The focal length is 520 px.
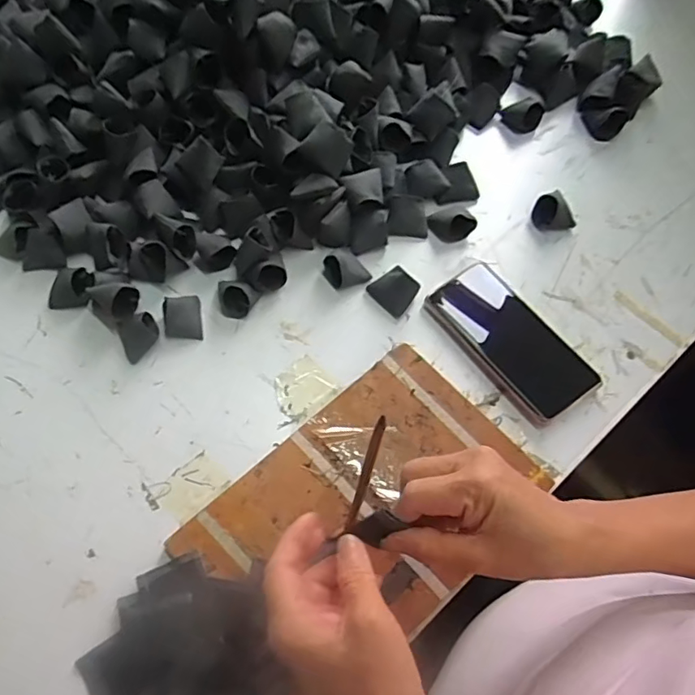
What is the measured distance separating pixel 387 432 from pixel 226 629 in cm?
20.4

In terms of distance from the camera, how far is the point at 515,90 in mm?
683

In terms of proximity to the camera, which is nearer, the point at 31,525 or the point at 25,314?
the point at 31,525

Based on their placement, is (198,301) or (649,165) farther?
(649,165)

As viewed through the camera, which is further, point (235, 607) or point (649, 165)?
point (649, 165)

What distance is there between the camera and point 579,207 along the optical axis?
593 mm

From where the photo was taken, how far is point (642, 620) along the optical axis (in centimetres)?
30.3

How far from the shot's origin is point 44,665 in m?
0.343

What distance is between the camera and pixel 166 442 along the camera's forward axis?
439 mm

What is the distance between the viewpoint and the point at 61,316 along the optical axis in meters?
0.491

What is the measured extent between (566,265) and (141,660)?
52.4 centimetres

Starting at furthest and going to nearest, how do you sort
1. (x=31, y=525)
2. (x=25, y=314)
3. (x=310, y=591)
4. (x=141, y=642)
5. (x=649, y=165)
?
(x=649, y=165) → (x=25, y=314) → (x=31, y=525) → (x=141, y=642) → (x=310, y=591)

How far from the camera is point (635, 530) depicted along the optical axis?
29.7cm

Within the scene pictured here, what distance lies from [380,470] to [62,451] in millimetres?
275

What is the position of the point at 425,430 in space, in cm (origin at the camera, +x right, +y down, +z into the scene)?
(6.6, 7.7, 45.4)

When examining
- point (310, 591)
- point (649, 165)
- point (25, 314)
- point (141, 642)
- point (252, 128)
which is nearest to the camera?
point (310, 591)

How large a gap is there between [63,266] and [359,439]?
33.5 cm

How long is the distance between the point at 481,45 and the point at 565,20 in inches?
4.28

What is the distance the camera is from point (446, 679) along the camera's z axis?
0.374 m

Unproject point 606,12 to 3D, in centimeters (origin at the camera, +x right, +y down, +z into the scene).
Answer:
(29.9, -38.2, 72.9)

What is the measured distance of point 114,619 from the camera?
359 millimetres

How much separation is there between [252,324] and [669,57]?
56.5cm

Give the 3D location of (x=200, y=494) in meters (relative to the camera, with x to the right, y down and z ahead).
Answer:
(-0.125, 0.126, 0.418)
